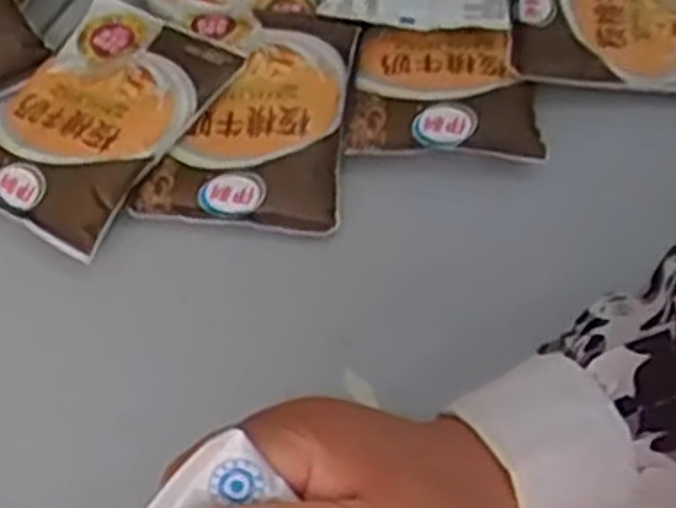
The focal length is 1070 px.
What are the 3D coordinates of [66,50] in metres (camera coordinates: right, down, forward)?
(-0.137, -0.102, 0.548)

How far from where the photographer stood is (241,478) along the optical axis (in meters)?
0.305

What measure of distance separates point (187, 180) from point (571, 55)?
20.4 cm

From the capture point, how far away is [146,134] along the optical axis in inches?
19.75

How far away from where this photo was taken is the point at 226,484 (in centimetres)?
30.4

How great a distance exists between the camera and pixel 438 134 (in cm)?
51.9

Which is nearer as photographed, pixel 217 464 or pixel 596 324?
pixel 217 464

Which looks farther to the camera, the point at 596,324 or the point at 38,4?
the point at 38,4

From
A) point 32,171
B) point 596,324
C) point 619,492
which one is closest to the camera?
point 619,492

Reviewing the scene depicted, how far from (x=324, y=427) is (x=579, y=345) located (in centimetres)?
10.8

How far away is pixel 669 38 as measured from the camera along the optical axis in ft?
1.819

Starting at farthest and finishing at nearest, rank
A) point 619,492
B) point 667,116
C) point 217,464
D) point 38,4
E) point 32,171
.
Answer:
point 38,4, point 667,116, point 32,171, point 619,492, point 217,464

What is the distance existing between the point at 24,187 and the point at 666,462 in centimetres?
31.3

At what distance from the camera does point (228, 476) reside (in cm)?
30.4

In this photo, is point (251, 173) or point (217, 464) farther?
point (251, 173)

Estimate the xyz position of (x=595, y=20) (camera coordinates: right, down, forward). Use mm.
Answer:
(133, -121, 555)

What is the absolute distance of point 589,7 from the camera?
21.90 inches

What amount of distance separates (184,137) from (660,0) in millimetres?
264

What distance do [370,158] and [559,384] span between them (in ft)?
0.610

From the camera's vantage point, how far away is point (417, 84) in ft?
1.759

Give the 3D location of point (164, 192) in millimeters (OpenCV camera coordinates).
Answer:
(-82, -29, 511)

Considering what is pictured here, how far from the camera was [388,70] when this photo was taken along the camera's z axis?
1.805ft

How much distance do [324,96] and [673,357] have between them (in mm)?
232
